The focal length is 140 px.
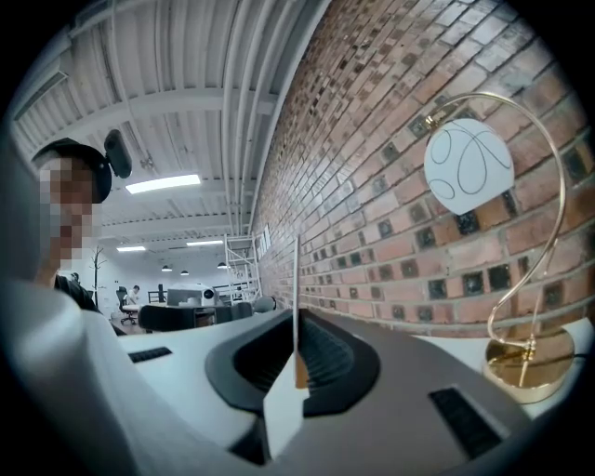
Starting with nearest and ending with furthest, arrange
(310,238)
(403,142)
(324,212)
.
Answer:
(403,142)
(324,212)
(310,238)

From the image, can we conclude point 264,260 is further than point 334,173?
Yes

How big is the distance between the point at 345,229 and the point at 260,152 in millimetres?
2225

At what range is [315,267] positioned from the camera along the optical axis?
72.6 centimetres

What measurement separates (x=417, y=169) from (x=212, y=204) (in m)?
3.91

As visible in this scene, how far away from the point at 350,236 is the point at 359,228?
5.0 cm

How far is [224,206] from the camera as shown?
3470mm

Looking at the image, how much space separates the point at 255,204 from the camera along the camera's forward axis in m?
2.65

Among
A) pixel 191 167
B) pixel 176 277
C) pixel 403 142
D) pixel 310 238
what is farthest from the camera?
pixel 176 277

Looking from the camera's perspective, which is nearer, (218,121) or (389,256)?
(389,256)

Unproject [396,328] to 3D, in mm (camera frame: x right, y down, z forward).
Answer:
(290, 270, 311)

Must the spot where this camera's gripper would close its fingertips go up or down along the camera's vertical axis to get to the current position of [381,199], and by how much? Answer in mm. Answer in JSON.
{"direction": "up", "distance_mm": 155}

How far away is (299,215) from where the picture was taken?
0.86 m

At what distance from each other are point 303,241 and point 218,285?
439.4cm

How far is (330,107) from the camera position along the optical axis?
48.4 cm

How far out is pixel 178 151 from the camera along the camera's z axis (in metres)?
1.62

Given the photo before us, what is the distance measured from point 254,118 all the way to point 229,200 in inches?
68.85

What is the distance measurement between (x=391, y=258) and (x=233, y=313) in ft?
1.28

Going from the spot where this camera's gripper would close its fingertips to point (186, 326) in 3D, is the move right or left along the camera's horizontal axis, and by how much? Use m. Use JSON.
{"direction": "left", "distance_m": 0.148}

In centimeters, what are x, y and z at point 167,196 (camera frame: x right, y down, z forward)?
(-245.7, -74.0, 208.6)

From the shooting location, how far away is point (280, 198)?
120.0 cm

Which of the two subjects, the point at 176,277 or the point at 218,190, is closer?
the point at 218,190

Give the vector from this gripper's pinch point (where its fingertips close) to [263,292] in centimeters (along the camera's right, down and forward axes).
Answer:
(-62.2, 105.0, 245.5)

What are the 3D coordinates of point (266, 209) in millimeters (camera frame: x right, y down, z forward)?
(-384, -330, 1768)

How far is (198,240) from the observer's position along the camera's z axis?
3915 millimetres

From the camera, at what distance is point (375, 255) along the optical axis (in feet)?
1.29

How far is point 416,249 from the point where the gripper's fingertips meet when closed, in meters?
0.34
